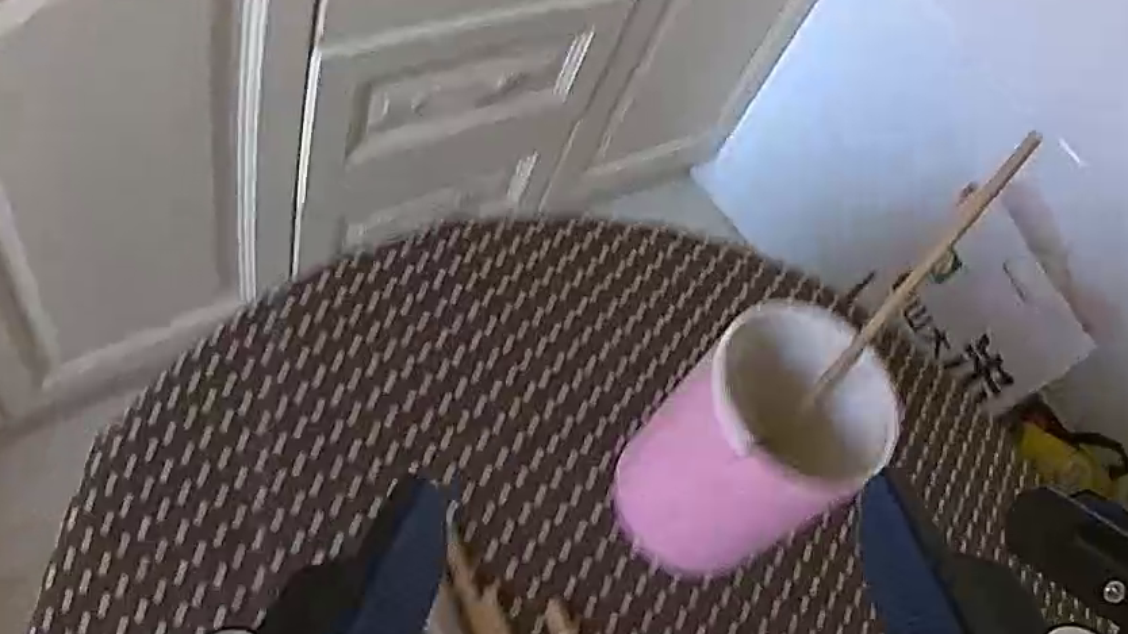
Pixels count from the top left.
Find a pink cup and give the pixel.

(737, 456)

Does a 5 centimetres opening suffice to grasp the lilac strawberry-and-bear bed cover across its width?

Lilac strawberry-and-bear bed cover not found

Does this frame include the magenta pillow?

No

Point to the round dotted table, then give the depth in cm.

(430, 361), 37.3 centimetres

